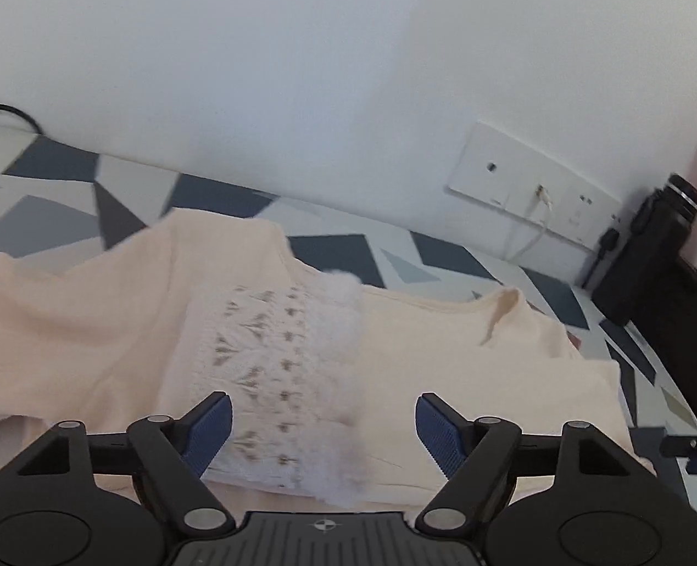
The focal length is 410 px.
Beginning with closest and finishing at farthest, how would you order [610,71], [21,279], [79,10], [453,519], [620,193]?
[453,519]
[21,279]
[79,10]
[610,71]
[620,193]

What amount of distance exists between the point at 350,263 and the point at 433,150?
6.93 inches

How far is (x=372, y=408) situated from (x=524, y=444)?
152 millimetres

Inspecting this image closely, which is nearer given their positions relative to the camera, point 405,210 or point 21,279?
point 21,279

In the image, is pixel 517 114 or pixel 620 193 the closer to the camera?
pixel 517 114

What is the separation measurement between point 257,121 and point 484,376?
1.056 ft

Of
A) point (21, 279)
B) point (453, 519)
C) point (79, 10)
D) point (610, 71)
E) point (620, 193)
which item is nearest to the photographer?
point (453, 519)

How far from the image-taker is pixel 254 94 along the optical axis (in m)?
0.372

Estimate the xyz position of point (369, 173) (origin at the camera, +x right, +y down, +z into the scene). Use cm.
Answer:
(2.4, -12.2, 44.3)

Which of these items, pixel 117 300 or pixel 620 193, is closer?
pixel 117 300

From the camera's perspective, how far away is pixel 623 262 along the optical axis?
1.683 feet

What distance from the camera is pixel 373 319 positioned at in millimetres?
305

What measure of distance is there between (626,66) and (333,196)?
1.438 feet

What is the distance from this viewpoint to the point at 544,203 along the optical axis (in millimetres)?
491

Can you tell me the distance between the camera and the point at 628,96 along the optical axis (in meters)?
0.416

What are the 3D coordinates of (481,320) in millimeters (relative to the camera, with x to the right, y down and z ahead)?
(124, 34, 366)

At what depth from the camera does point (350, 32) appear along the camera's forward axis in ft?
1.149

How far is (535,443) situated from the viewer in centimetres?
9.0

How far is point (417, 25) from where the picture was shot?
35.2 centimetres

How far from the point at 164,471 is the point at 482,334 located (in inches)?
12.69

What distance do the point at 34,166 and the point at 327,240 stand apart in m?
0.312

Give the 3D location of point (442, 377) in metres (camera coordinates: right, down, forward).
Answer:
(0.068, 0.067, 0.282)

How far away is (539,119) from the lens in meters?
0.428
